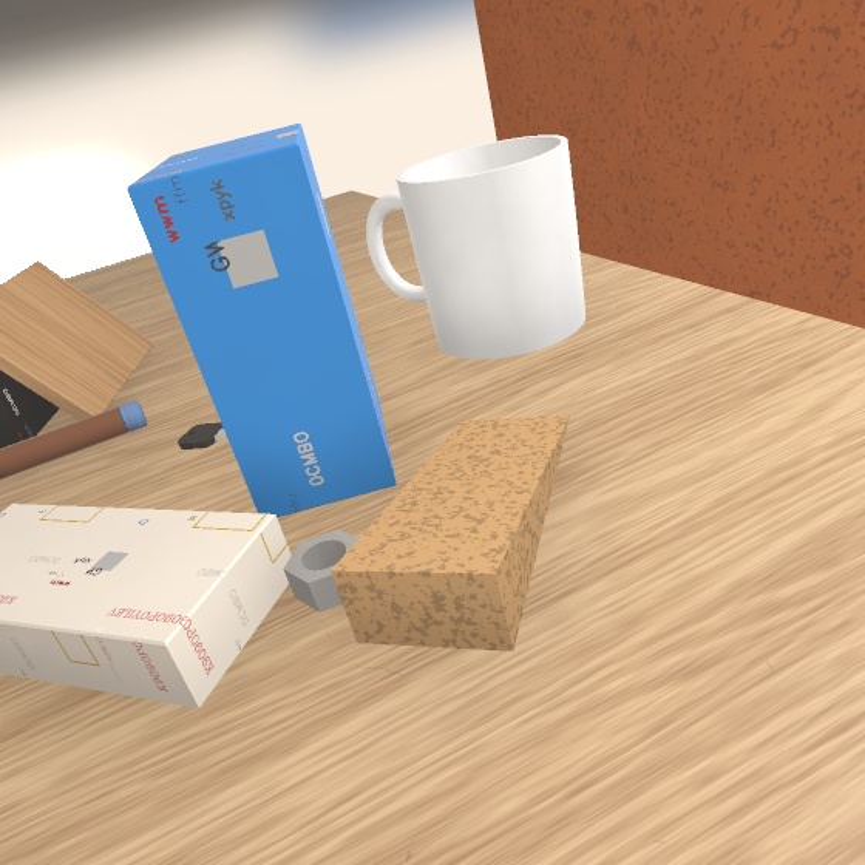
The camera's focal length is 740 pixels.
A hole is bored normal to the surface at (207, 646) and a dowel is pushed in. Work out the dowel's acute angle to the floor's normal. 90°
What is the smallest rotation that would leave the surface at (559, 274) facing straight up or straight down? 89°
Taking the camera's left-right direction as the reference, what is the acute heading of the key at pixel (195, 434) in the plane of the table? 15°
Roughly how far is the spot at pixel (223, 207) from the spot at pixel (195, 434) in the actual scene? 175 mm
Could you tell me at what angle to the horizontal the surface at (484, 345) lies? 88°
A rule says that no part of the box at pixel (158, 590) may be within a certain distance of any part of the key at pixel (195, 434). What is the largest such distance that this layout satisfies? 88 mm
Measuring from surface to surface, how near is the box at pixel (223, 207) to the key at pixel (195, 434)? 7 mm
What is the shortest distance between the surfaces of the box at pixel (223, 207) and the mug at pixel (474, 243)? 55 mm
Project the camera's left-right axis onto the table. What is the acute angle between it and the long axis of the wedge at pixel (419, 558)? 74°
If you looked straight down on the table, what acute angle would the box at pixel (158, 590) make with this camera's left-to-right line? 20°
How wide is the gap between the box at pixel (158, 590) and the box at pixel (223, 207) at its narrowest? 29 mm
